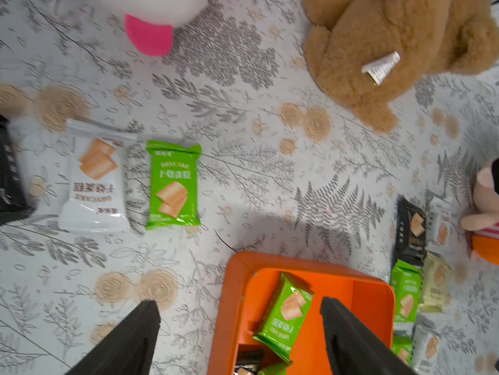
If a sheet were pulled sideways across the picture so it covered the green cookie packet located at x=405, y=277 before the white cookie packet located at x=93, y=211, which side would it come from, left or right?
right
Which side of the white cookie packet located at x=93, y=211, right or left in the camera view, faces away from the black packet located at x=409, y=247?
left
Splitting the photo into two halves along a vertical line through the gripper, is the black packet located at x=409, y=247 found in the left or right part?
right
